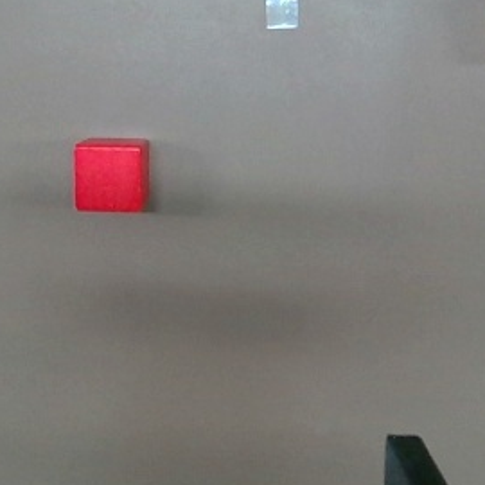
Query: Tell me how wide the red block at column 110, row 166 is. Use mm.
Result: I'd estimate 53 mm.
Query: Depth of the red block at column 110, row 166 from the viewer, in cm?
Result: It's roughly 50.1 cm from the lens.
